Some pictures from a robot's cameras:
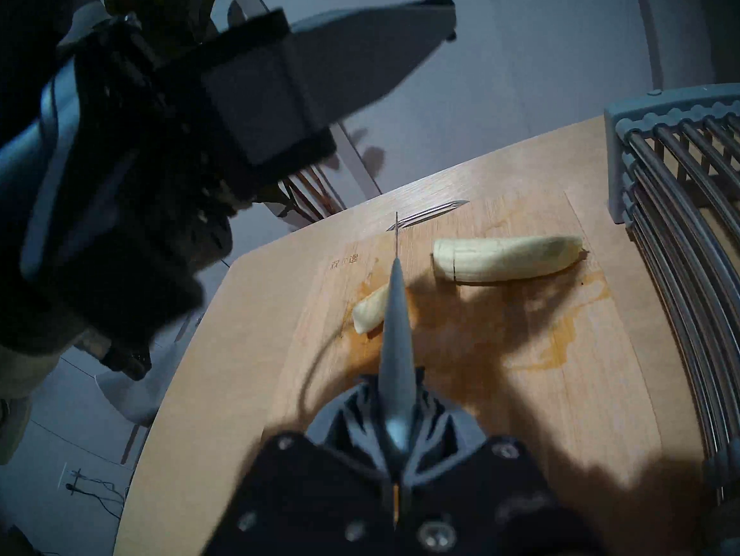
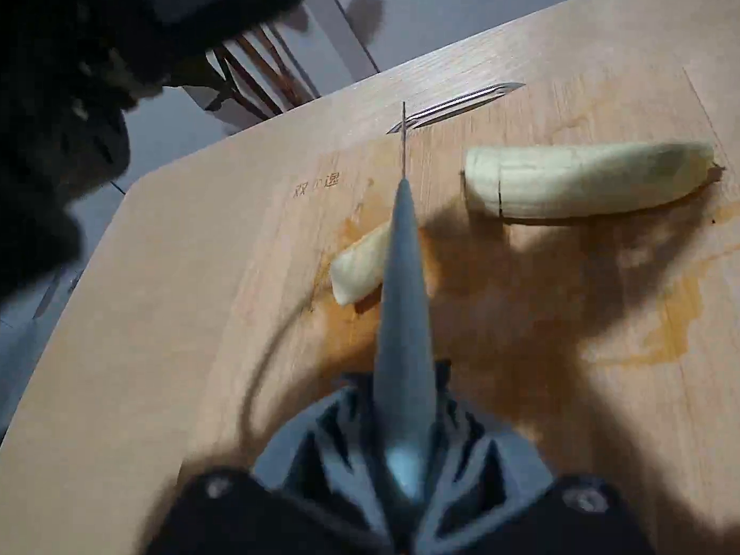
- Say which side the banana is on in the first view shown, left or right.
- Right.
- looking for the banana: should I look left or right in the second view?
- Right.
